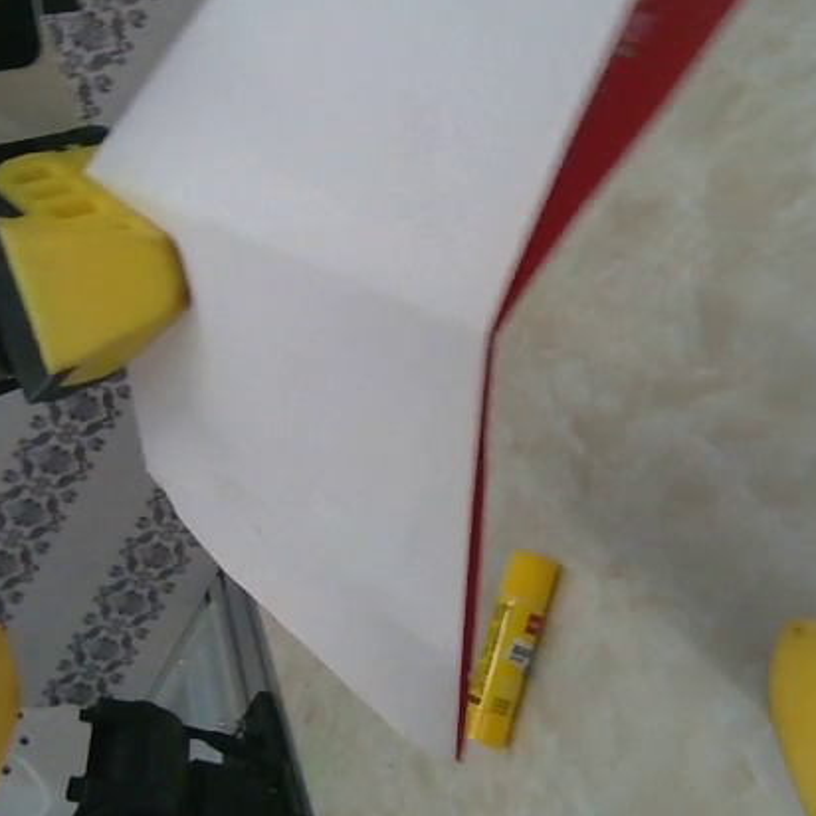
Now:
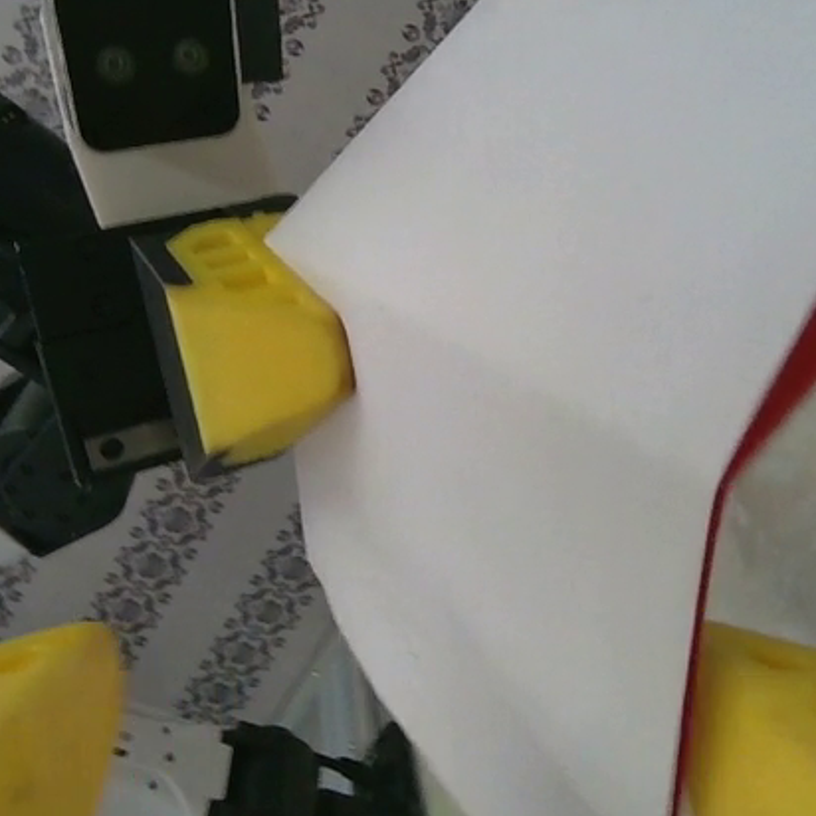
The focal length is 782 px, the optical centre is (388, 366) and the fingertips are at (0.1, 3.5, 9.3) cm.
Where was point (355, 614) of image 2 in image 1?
[200, 505]
